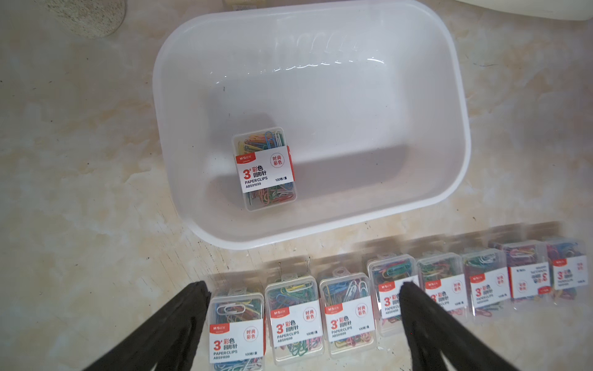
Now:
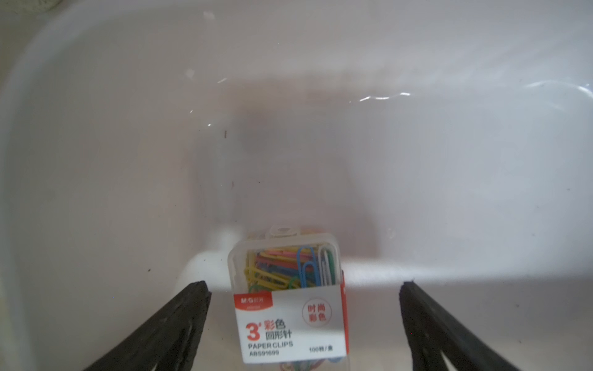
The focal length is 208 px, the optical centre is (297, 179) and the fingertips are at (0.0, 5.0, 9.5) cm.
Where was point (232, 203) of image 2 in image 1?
[229, 125]
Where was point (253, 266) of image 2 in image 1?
[244, 143]
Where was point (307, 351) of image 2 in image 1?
[274, 181]
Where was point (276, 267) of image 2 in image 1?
[255, 143]
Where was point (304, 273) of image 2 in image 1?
[269, 142]
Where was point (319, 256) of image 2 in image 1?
[275, 135]
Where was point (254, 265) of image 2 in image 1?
[244, 143]
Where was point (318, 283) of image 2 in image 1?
[276, 146]
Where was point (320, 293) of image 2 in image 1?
[278, 150]
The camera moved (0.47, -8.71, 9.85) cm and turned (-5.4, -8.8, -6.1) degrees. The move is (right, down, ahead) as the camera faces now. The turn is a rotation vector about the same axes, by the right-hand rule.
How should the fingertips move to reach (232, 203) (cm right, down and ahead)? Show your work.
In image 1: (229, 125)
Lens distortion: small, but non-square pixels can throw off triangulation
Depth ~ 11.1 cm
Right of the camera = (x - centre x) * depth / focal length = (232 - 297) * 11.1 / 208 = -3.5 cm
Down from the camera = (y - centre y) * depth / focal length = (203 - 179) * 11.1 / 208 = 1.3 cm
From the fingertips = (right, down, depth) - fingertips = (-3.5, 1.3, 11.1) - (0.0, 5.0, 9.5) = (-3.5, -3.7, 1.6) cm
Between the fingers? no
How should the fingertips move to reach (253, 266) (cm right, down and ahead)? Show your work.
In image 1: (244, 143)
Lens distortion: small
Without the rotation = (244, 143) rotated by (5.4, 8.8, 6.1) degrees = (281, 120)
Shift in y = 120 - 266 = -146 px
Pixels from centre = 120 - 179 = -59 px
Depth = (focal length * move down - pixels from centre * move ahead) / shift = (208 * (-8.71) - (-59) * 9.85) / (-146) = (-1811.68 - (-581.15)) / (-146) = -1230.53 / (-146) = 8.4 cm
Right of the camera ~ -1.8 cm
Down from the camera ~ 3.3 cm
From the fingertips = (right, down, depth) - fingertips = (-1.8, 3.3, 8.4) - (0.0, 5.0, 9.5) = (-1.8, -1.7, -1.1) cm
Between the fingers? no
